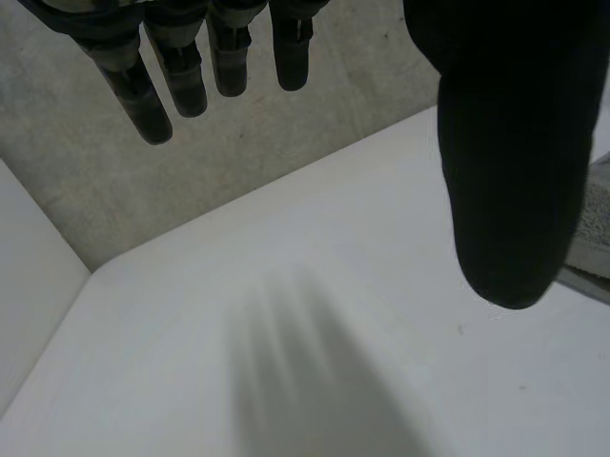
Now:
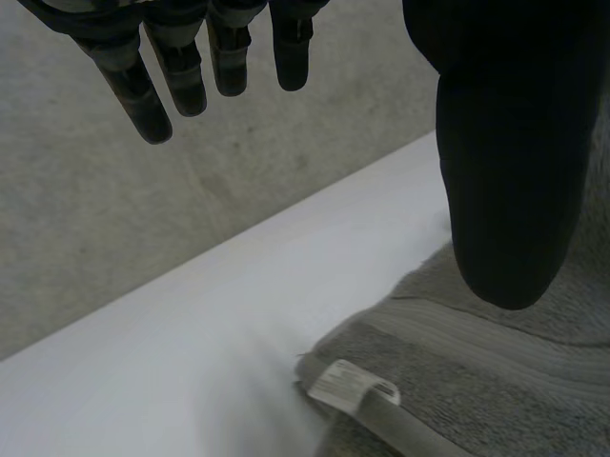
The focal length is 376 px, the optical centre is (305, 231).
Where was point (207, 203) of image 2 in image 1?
[351, 97]
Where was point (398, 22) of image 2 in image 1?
out of view
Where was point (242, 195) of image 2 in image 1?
[386, 91]
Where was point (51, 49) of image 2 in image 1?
out of view
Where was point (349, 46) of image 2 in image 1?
out of view
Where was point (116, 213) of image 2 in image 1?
[271, 102]
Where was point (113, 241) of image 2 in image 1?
[267, 129]
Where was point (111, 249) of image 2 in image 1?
[265, 137]
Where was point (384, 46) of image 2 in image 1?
out of view
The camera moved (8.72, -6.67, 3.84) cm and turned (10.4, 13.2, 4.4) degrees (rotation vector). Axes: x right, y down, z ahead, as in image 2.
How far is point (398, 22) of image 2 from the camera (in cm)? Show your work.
In image 1: out of view, so can't triangulate
Depth ≈ 81.4 cm
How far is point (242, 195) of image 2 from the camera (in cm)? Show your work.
In image 1: (386, 91)
Lens distortion: small
Without the rotation = (386, 91) rotated by (-10.4, -13.2, -4.4) degrees = (289, 164)
Disparity in x = 289 - 242 = 47 px
Pixels from centre = 289 - 305 = -16 px
Depth = (focal length × move right - pixels from centre × move ahead) / disparity = (376 × 8.72 - (-16) × 3.84) / 47 = (3278.72 - (-61.44)) / 47 = 3340.16 / 47 = 71.1 cm
